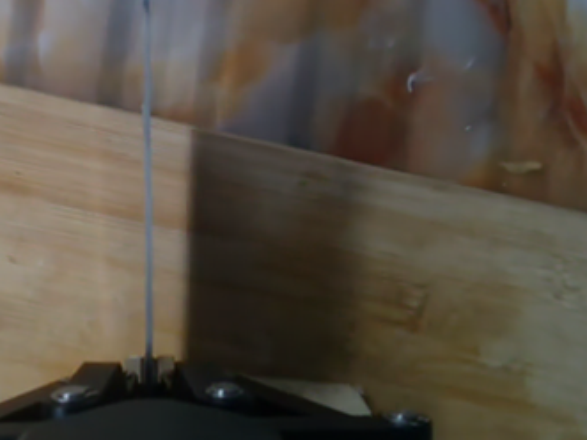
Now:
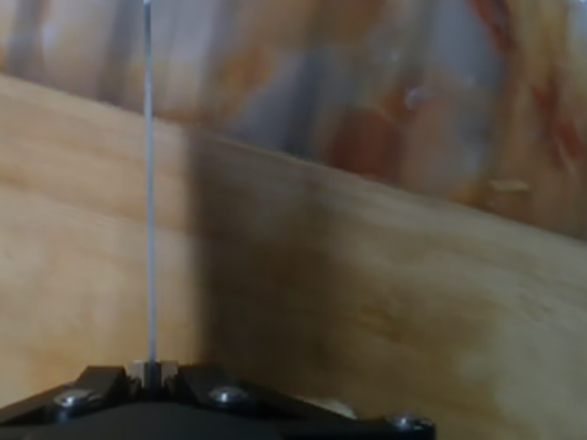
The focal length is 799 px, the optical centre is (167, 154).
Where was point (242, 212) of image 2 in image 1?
[245, 205]
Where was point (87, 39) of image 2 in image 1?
[82, 46]
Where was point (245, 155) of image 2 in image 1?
[245, 148]
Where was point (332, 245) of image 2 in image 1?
[340, 234]
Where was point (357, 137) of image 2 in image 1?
[359, 125]
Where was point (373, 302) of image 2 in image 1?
[386, 290]
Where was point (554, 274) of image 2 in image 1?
[573, 251]
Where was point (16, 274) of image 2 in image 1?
[21, 281]
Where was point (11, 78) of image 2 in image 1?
[7, 87]
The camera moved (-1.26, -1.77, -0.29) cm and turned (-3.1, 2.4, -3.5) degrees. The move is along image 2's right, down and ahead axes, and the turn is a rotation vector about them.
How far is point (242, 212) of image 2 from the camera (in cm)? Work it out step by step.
Match in image 1: (245, 205)
Lens distortion: small
With the camera's turn undone = (245, 205) rotated by (3.1, -2.4, 3.5) degrees = (209, 165)
Parallax in y = 165 - 212 = -47 px
Pixels from centre = 165 - 154 = 11 px
Depth = (focal length * move down - pixels from centre * move ahead) / parallax = (799 * (-1.77) - 11 * (-0.29)) / (-47) = (-1414.23 - (-3.19)) / (-47) = -1411.04 / (-47) = 30.0 cm
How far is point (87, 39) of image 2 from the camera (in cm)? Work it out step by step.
Match in image 1: (82, 46)
Lens distortion: small
With the camera's turn undone = (82, 46) rotated by (3.1, -2.4, 3.5) degrees = (55, -5)
Parallax in y = -5 - 39 = -44 px
Pixels from centre = -5 - 154 = -159 px
Depth = (focal length * move down - pixels from centre * move ahead) / parallax = (799 * (-1.77) - (-159) * (-0.29)) / (-44) = (-1414.23 - 46.11) / (-44) = -1460.34 / (-44) = 33.2 cm
